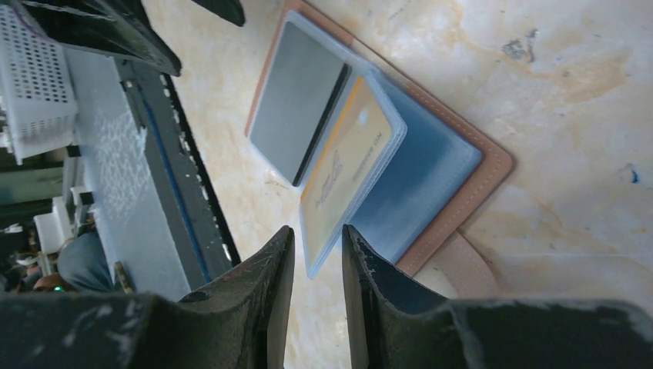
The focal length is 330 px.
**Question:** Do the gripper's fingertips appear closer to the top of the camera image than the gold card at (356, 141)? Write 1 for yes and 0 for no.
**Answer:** 0.

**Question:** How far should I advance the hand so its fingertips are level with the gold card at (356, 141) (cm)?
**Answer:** The gold card at (356, 141) is 2.9 centimetres ahead.

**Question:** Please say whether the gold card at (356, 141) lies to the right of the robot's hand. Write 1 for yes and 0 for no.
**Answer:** 1

